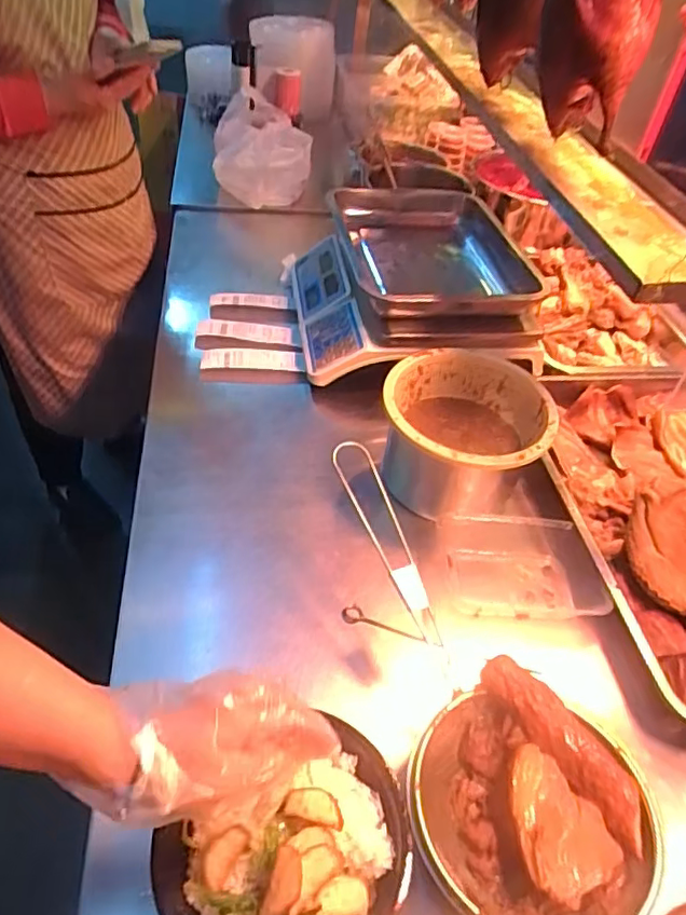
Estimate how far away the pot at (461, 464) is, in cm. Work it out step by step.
Opposite edges: (387, 435), (556, 434)
Actual size ≈ 20.1 cm
Apparent size = √((556 − 387)² + (435 − 434)²) = 169 px
Focal length ≈ 620 px
Distance from the camera = focal length × actual size / apparent size = 620 × 20.1 / 169 = 73.7 cm
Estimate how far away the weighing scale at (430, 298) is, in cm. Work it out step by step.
Opposite edges: (290, 287), (543, 287)
Actual size ≈ 39.6 cm
Apparent size = 543 − 290 = 253 px
Distance from the camera = focal length × actual size / apparent size = 620 × 39.6 / 253 = 97.0 cm
